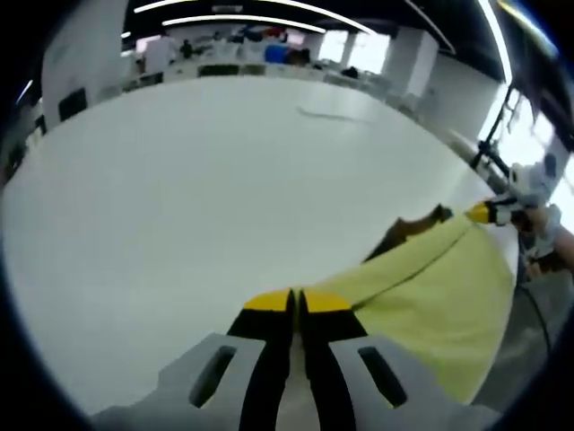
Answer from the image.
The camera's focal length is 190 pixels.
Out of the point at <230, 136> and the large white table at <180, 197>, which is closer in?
The large white table at <180, 197>.
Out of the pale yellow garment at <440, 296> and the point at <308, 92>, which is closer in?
The pale yellow garment at <440, 296>.
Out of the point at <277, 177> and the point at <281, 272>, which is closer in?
The point at <281, 272>.
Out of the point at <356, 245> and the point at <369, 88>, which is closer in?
The point at <356, 245>.
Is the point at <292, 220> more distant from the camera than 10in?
No.
